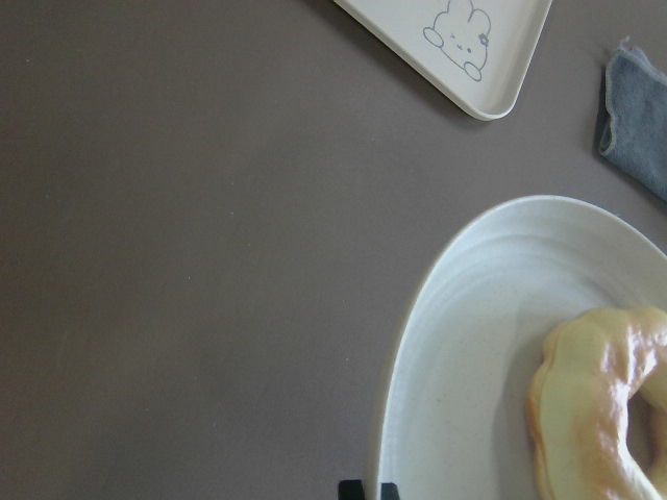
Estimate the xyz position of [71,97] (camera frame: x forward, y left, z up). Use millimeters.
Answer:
(244, 132, 78)

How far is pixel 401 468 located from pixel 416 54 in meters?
0.28

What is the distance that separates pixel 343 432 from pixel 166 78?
0.22 meters

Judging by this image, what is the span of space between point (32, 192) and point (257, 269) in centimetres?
11.6

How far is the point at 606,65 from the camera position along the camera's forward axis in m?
0.46

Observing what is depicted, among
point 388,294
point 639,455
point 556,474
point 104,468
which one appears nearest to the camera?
point 556,474

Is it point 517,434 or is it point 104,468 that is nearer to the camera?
point 517,434

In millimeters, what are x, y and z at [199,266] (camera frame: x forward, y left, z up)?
(260, 72, -7)

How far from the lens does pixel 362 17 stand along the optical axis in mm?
322

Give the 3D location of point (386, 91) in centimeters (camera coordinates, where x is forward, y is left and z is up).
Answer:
(33.3, -3.6, 11.1)

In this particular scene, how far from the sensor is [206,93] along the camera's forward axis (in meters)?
0.28

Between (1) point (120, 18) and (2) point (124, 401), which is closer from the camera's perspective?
(2) point (124, 401)

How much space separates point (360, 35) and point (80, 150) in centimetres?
19.5

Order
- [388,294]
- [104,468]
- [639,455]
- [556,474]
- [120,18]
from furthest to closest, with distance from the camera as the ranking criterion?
[388,294] → [120,18] → [104,468] → [639,455] → [556,474]

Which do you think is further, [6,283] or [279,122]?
[279,122]

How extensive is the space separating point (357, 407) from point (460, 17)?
11.80 inches

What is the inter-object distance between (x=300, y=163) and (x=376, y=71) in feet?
0.30

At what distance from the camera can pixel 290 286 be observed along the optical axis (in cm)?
28.1

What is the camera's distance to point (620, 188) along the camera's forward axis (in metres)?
0.44

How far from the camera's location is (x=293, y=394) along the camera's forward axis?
27.3cm

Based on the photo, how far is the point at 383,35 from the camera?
329mm

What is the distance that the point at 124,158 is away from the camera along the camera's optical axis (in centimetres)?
25.1

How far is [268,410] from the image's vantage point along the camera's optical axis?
0.27 meters
